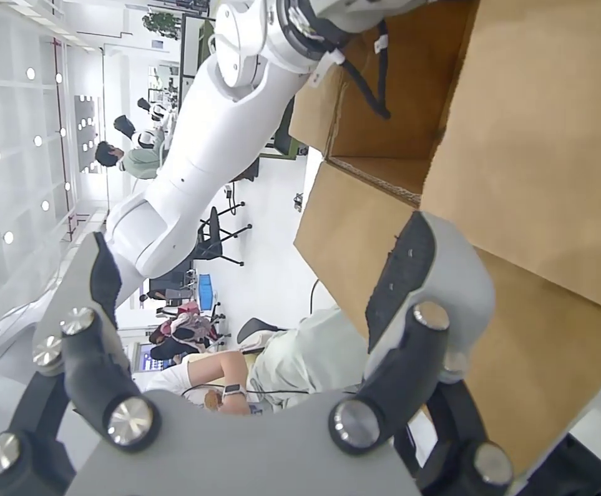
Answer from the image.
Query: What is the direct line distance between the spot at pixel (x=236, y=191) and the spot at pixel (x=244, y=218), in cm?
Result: About 46.9 centimetres
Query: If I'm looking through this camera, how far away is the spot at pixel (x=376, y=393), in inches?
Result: About 2.7 inches
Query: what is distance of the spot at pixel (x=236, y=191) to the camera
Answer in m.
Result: About 3.522 metres
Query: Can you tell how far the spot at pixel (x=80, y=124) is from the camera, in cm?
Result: About 522.0 centimetres
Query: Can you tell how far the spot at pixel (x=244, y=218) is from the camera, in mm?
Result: About 3259 millimetres
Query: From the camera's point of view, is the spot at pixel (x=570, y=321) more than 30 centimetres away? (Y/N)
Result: N
